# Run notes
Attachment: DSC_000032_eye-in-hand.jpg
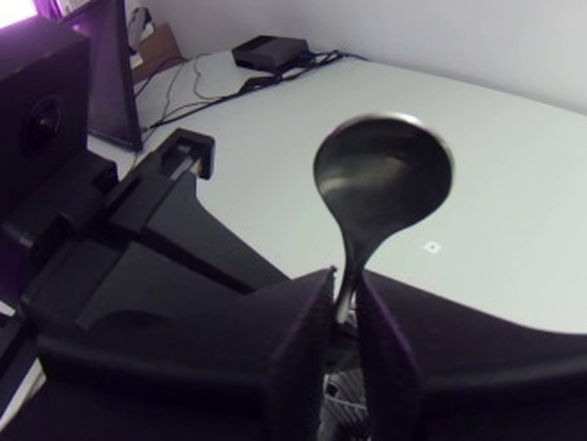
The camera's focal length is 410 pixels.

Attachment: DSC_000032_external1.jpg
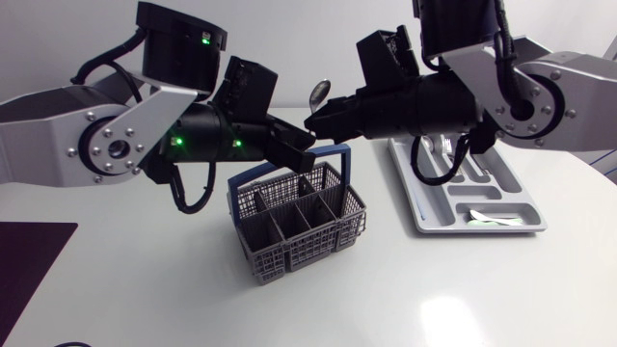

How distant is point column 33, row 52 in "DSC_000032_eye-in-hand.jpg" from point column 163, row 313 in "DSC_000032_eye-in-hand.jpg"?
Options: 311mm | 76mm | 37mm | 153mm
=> 76mm
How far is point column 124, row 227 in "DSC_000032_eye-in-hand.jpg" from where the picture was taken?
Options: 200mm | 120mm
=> 120mm
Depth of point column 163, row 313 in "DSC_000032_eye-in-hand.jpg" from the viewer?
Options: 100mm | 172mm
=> 100mm
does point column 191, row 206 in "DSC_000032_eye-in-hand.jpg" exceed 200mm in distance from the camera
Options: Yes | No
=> No
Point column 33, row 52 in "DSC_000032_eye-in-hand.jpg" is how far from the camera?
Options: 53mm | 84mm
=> 84mm
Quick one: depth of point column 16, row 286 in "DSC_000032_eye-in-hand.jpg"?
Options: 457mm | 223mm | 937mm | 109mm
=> 109mm
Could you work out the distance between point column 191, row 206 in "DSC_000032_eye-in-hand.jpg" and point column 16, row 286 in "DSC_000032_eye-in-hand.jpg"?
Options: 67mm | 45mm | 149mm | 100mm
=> 67mm
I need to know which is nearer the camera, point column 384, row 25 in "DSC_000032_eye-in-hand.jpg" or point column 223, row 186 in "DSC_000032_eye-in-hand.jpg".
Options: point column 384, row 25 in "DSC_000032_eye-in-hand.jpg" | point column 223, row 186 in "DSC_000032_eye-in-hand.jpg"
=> point column 223, row 186 in "DSC_000032_eye-in-hand.jpg"
